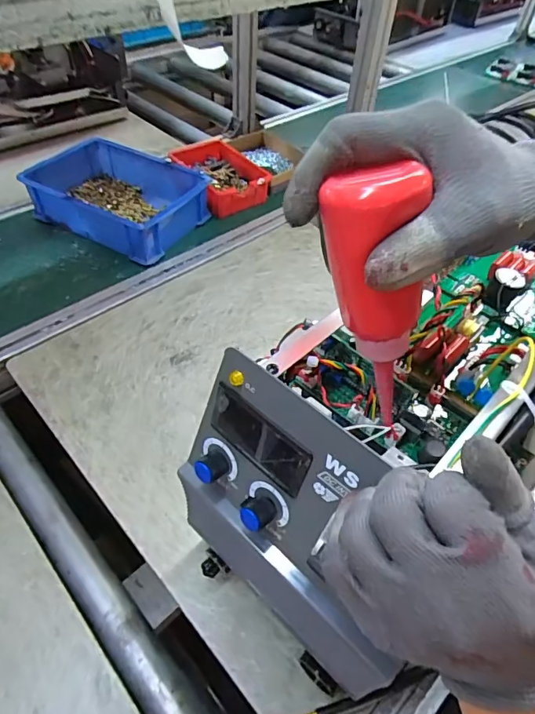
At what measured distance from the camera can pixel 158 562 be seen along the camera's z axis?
48.3 cm

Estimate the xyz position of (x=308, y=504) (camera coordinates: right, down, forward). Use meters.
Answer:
(0.025, 0.091, 0.282)

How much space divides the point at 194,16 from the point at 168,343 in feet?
1.426

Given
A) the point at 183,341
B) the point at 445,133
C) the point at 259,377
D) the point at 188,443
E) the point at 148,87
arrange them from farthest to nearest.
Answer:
the point at 148,87, the point at 183,341, the point at 188,443, the point at 259,377, the point at 445,133

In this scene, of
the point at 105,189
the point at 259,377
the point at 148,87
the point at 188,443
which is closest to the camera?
the point at 259,377

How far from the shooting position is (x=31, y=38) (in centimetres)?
48.1

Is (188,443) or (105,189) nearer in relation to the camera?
(188,443)

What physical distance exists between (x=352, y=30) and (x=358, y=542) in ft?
6.738

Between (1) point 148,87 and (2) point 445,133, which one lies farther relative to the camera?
(1) point 148,87

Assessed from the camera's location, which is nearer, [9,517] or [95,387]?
[9,517]

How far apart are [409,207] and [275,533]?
0.227m

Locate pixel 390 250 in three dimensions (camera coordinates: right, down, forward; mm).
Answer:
(53, -46, 196)

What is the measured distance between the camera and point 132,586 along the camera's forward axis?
67.8 cm

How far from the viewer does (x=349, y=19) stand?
171.7 centimetres

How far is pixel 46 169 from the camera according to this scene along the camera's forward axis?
881 millimetres

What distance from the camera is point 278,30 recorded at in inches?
70.56

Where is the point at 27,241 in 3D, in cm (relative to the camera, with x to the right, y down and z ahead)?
(-44.4, -21.4, 84.2)

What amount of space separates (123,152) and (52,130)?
35.5cm

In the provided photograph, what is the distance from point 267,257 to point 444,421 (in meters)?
0.572

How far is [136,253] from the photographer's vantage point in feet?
2.617

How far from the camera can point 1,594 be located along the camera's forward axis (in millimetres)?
452

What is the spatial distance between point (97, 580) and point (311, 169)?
46.3 cm

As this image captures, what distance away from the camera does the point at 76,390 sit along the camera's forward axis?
620 mm
